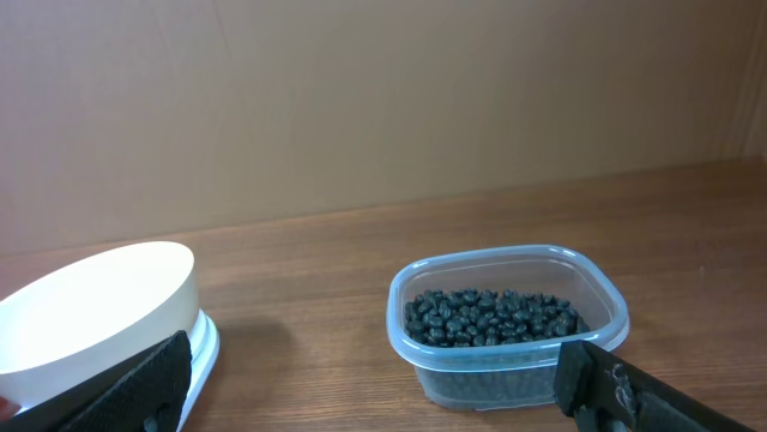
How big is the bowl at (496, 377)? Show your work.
Actual size ≈ 15.2 cm
Edge pixels: (389, 340), (626, 314)
Size in pixels = √((626 - 389)² + (340 - 314)²) = 238 px
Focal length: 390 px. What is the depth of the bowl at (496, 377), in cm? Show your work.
Depth = focal length · actual size / size in pixels = 390 · 15.2 / 238 = 24.9 cm
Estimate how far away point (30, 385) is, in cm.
25.1
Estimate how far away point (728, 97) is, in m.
0.549
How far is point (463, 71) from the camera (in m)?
0.545
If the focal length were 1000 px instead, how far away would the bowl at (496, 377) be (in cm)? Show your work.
Depth = focal length · actual size / size in pixels = 1000 · 15.2 / 238 = 63.9 cm
